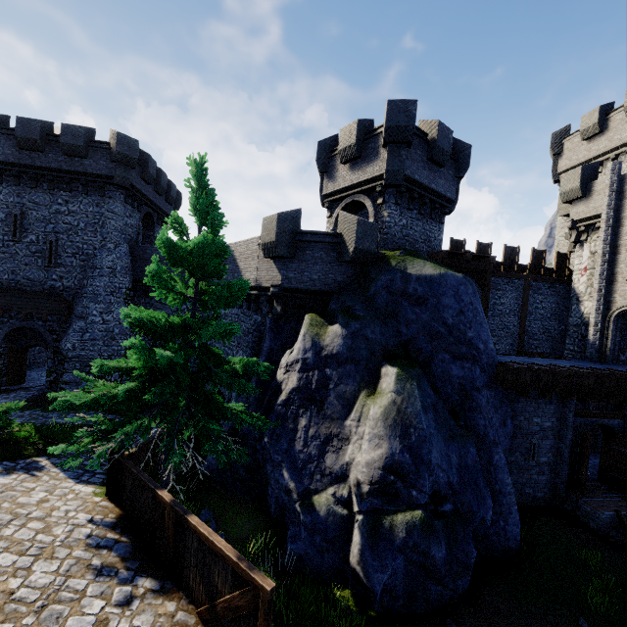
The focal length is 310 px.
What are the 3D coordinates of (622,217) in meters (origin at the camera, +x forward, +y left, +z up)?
(17.19, -16.95, 5.24)

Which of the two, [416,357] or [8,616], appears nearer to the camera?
[8,616]

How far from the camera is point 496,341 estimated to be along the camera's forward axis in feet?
66.7

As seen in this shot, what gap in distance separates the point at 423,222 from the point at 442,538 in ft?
46.2

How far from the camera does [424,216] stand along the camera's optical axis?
16969 mm

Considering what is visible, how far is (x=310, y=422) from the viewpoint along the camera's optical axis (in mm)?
10805

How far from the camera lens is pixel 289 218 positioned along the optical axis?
44.8ft

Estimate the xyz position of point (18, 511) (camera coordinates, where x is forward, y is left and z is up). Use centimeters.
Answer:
(734, 692, -465)

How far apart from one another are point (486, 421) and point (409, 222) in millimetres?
9946

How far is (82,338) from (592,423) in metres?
27.4

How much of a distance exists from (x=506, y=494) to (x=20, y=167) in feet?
101

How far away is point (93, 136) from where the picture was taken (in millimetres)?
20516

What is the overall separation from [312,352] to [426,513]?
19.9 ft

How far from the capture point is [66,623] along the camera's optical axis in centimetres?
539

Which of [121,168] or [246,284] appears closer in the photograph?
[246,284]

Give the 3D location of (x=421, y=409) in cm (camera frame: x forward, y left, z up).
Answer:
(992, -343, -302)

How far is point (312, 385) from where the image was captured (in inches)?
446

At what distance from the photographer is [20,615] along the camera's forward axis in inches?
208

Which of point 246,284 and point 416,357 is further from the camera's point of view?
point 416,357

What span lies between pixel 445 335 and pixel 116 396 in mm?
11477

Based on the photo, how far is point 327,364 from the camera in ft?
37.6

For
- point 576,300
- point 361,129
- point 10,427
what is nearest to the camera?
point 10,427

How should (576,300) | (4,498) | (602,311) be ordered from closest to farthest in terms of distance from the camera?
(4,498) < (602,311) < (576,300)
